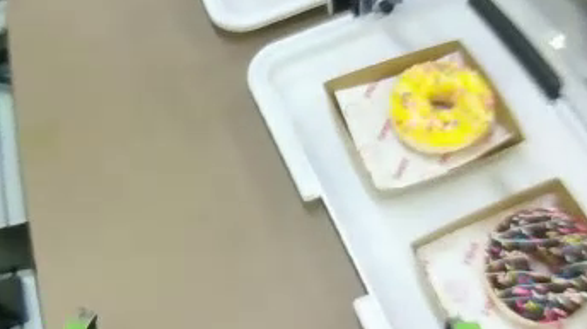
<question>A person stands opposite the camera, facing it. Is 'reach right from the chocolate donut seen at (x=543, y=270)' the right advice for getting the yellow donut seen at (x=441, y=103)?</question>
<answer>yes</answer>
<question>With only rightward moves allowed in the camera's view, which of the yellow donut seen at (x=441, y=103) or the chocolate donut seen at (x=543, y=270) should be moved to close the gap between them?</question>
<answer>the yellow donut</answer>
